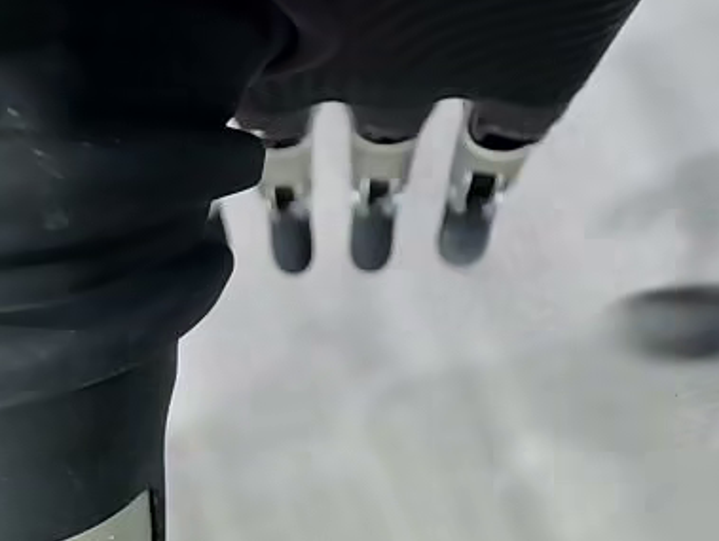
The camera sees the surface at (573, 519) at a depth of fifty-nine centimetres.
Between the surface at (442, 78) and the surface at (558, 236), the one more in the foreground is the surface at (442, 78).
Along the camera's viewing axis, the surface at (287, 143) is twelve centimetres out.
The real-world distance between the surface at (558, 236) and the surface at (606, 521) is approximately twenty-nine centimetres.
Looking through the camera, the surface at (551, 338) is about sixty centimetres away.
